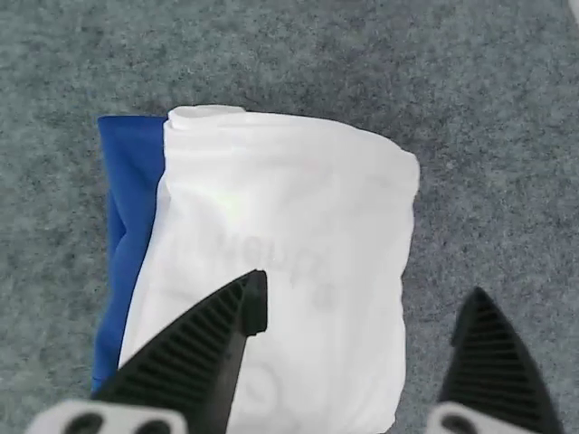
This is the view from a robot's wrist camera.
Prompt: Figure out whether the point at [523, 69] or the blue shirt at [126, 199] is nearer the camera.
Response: The blue shirt at [126, 199]

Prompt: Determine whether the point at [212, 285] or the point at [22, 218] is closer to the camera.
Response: The point at [212, 285]

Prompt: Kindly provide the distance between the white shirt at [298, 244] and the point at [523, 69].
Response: 228 mm

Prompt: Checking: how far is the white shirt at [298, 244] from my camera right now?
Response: 212 mm

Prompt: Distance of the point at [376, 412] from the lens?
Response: 215 mm

